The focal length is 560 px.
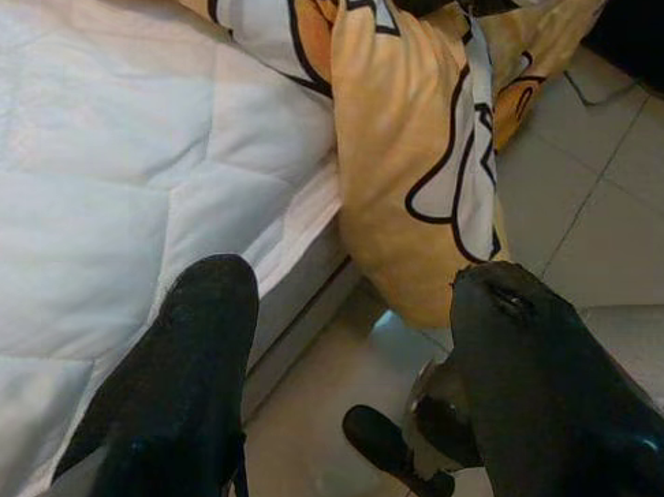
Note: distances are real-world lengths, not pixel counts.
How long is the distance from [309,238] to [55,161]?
17.8 cm

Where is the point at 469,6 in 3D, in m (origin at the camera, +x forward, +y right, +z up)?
(0.395, 0.096, 0.170)

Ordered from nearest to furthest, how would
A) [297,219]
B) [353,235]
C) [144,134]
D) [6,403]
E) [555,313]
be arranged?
[555,313] → [6,403] → [144,134] → [297,219] → [353,235]

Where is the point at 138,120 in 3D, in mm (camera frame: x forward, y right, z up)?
(328, -115, 75)

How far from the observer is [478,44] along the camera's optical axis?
0.442 m

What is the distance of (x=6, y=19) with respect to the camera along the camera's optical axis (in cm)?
33.6

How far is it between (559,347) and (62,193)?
0.291 meters

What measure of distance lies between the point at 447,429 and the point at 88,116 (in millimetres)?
399

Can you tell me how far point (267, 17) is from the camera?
339mm

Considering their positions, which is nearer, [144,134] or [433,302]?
[144,134]

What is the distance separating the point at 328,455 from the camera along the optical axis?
0.847 m

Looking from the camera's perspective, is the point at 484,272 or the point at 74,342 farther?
the point at 74,342

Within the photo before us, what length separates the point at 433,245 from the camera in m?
0.443

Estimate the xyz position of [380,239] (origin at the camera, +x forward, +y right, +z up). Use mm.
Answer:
(459, 39, 6)

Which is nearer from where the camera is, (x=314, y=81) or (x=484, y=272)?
(x=484, y=272)

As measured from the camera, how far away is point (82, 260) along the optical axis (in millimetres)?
294

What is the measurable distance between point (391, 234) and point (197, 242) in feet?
0.564

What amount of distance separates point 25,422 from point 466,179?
32.3 centimetres

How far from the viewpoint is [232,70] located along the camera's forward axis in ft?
1.164

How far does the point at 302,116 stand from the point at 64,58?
0.151 m

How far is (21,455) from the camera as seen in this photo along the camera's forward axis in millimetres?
275

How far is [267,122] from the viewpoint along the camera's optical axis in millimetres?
361

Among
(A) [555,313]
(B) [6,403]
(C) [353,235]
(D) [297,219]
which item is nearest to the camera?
(A) [555,313]
